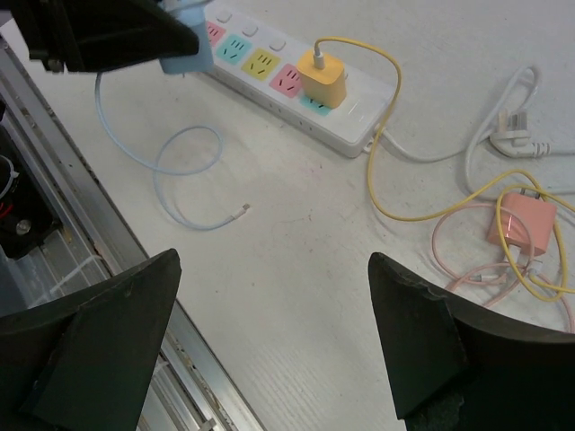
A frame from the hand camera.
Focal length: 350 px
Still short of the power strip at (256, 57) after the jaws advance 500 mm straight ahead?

no

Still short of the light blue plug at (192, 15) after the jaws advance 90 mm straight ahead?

yes

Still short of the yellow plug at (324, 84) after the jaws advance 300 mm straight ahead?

no

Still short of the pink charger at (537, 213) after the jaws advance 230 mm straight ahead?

no

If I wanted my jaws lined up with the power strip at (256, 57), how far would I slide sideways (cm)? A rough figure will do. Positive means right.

-3

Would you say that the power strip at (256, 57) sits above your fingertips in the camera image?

yes

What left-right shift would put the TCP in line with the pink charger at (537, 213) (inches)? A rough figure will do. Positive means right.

9

